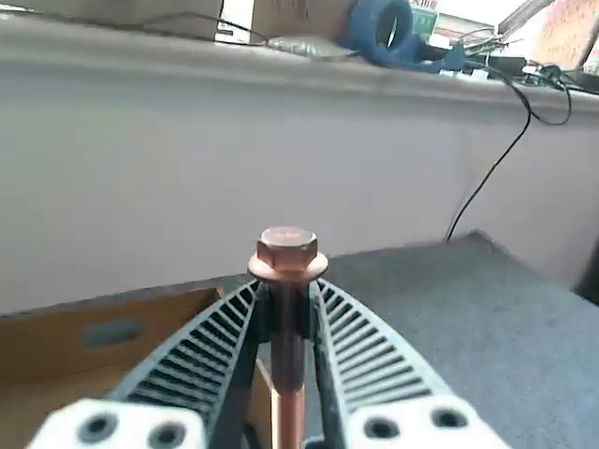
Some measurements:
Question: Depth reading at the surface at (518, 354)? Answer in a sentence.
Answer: It's 47.4 cm away.

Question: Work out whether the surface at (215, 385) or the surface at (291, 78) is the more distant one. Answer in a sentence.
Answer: It would be the surface at (291, 78).

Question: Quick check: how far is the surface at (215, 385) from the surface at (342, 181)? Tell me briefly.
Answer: Around 46.2 cm, point to point.

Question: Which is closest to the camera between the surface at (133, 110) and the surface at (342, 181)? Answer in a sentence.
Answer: The surface at (133, 110) is nearer the lens.

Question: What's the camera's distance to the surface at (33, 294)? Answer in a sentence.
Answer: I'd estimate 40.7 cm.

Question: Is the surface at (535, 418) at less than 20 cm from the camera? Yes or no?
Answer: no

